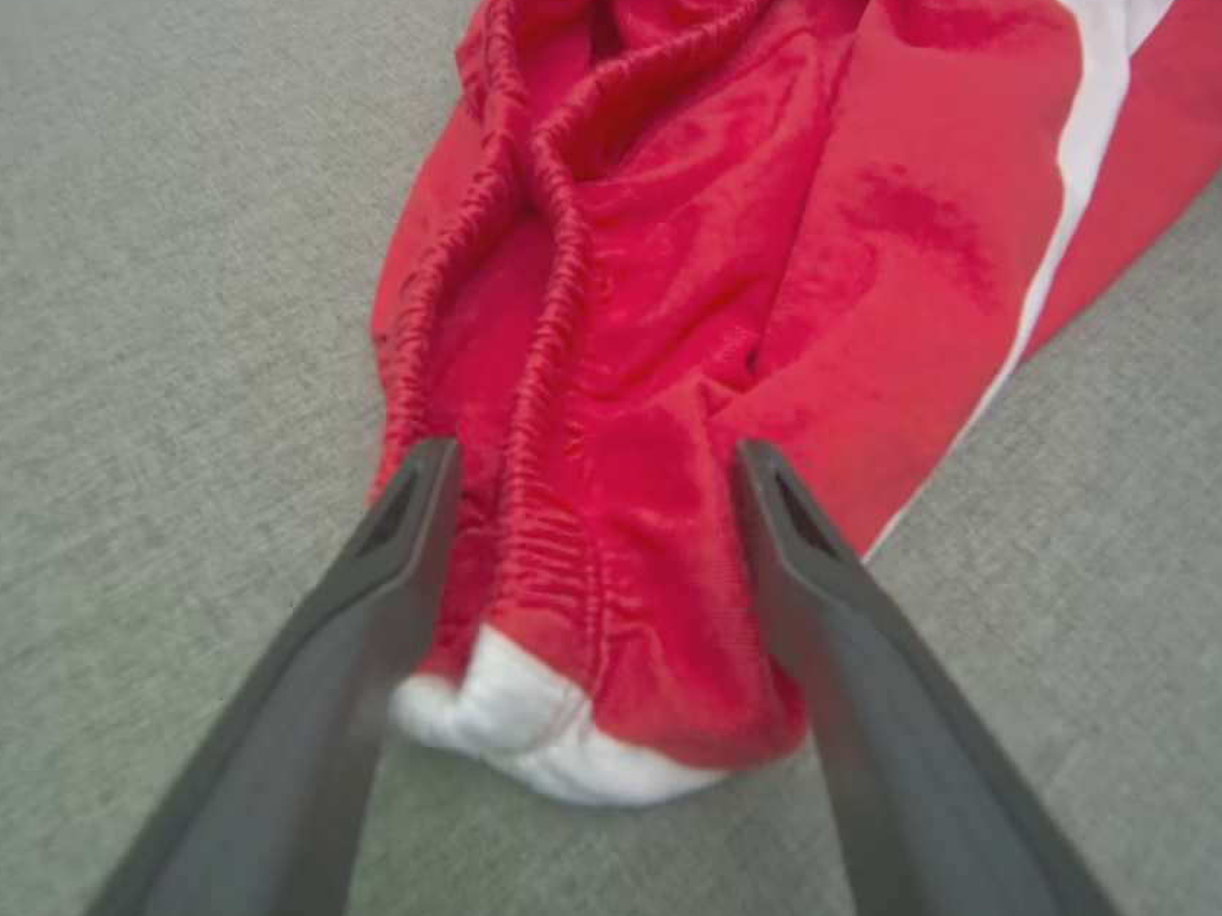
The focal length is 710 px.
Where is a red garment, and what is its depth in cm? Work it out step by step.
Position in the image: (835, 128)
Edge pixels: (459, 51), (968, 425)
Size in the image = √((968 - 459)² + (425 - 51)²) = 632 px
Physical size ≈ 13.1 cm
Depth = focal length × physical size / size in the image = 710 × 13.1 / 632 = 14.7 cm
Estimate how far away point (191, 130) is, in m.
0.17
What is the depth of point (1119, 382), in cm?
14.2
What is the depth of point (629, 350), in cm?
12.5
